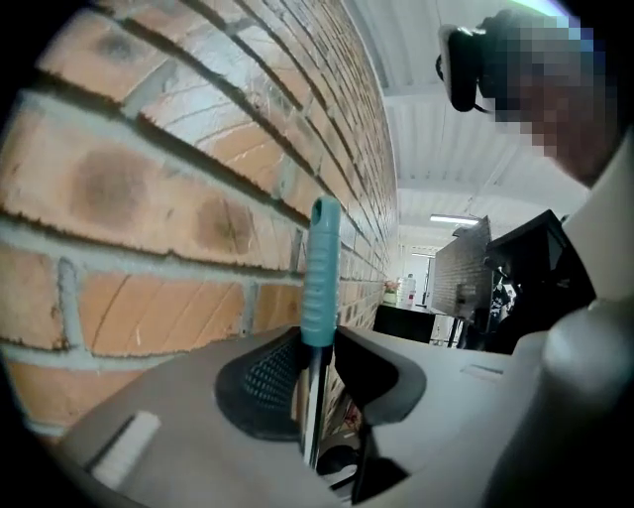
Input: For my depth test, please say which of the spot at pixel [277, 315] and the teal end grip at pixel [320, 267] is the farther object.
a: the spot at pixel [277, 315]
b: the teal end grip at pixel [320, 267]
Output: a: the spot at pixel [277, 315]
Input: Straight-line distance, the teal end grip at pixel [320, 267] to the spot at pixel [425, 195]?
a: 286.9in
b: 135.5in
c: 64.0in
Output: b: 135.5in
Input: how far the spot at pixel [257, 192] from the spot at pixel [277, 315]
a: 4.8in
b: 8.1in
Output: a: 4.8in
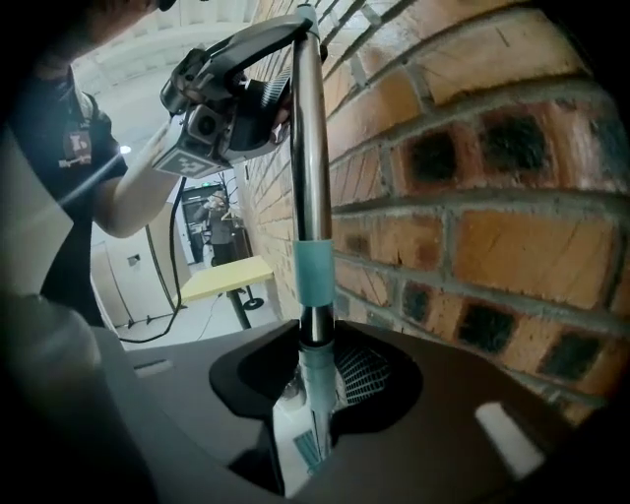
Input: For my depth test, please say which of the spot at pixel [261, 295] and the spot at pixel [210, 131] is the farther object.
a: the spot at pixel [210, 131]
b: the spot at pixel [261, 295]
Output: b: the spot at pixel [261, 295]
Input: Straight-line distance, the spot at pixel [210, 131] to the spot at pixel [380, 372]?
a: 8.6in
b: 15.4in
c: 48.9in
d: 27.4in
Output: a: 8.6in
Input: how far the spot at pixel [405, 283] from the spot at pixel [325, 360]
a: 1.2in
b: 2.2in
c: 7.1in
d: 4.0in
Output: d: 4.0in
